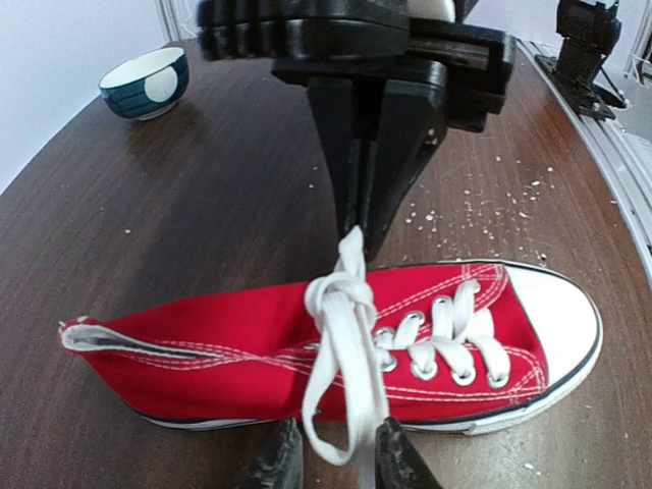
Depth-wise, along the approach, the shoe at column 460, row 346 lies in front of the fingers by 34 millimetres.
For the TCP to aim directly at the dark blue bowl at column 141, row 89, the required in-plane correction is 211 millimetres to the left and 125 millimetres up.
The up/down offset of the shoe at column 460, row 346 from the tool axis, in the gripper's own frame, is 4 millimetres up.
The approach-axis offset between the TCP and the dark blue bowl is 279 millimetres.
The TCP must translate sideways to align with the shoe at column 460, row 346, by 47 millimetres to the right.
